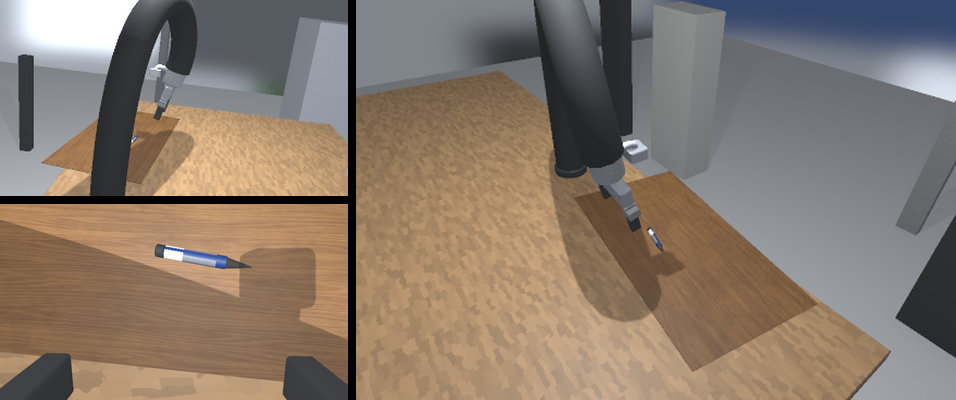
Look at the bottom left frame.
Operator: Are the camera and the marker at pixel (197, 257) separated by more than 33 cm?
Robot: No
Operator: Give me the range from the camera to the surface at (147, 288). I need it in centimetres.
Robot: Roughly 23.6 cm from the viewpoint.
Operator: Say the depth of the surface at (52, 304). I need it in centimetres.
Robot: It's 24.5 cm away.
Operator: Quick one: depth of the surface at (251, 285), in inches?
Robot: Approximately 8.9 in.
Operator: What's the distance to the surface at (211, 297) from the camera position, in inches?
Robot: 9.1 in.
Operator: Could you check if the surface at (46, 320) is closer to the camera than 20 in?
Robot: Yes
